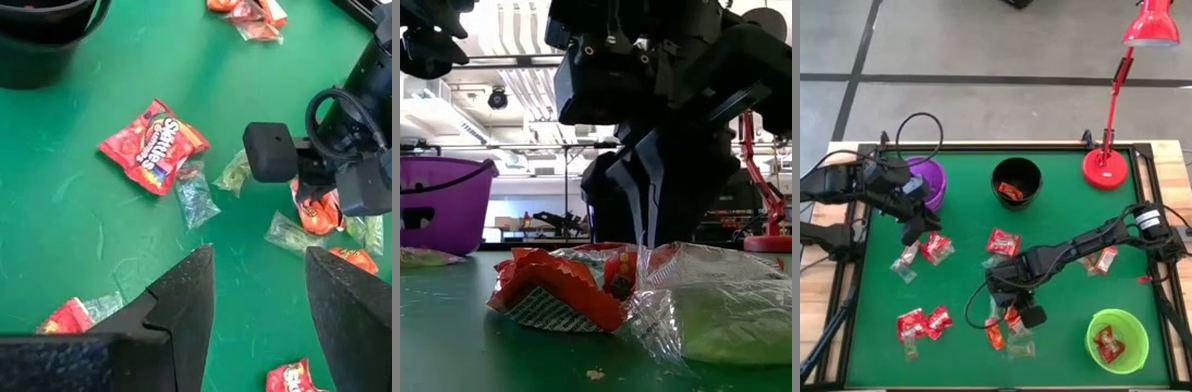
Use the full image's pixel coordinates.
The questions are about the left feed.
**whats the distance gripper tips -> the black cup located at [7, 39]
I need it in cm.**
24.2 cm.

